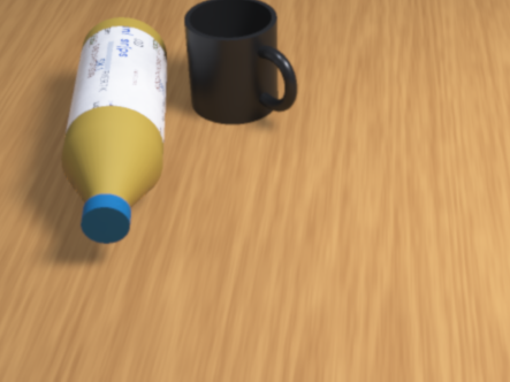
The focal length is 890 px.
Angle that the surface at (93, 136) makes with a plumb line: 60 degrees
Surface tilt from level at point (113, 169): 30 degrees
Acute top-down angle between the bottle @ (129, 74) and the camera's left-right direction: 87 degrees
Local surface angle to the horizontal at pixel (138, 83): 33 degrees
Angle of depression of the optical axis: 39 degrees
